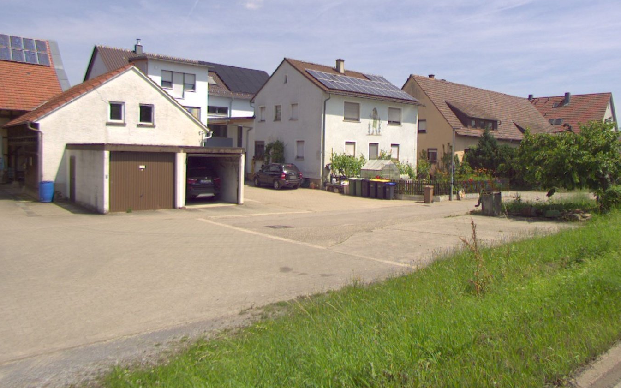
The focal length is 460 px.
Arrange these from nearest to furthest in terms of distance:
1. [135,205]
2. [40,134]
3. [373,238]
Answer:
[373,238]
[135,205]
[40,134]

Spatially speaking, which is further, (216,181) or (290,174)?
(290,174)

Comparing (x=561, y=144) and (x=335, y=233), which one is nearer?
(x=335, y=233)

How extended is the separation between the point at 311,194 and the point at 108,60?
2081 centimetres

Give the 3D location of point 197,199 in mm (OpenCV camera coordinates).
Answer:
(-5364, 263, 21978)

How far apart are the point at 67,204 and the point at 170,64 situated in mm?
19075

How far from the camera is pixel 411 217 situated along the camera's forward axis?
59.1 feet

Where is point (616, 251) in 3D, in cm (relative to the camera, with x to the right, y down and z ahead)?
(511, 92, 765)

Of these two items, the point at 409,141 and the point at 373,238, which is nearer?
the point at 373,238

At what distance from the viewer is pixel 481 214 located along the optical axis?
61.4 ft

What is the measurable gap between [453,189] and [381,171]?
4263 millimetres

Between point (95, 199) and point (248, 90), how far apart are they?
85.7ft

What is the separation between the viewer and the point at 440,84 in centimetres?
4667

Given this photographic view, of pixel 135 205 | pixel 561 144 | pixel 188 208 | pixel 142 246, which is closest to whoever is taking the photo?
pixel 142 246

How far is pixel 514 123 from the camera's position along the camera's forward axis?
5021 centimetres

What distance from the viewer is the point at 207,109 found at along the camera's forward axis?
44.2 m

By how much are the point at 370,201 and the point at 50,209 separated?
1521 cm

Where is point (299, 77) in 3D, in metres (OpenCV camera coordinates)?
(-0.80, -8.21, 32.96)

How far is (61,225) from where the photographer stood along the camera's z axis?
14.3 meters

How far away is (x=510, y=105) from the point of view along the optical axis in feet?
177

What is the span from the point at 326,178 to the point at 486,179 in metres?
11.6

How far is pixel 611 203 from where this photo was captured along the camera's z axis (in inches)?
631

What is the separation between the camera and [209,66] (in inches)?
1484
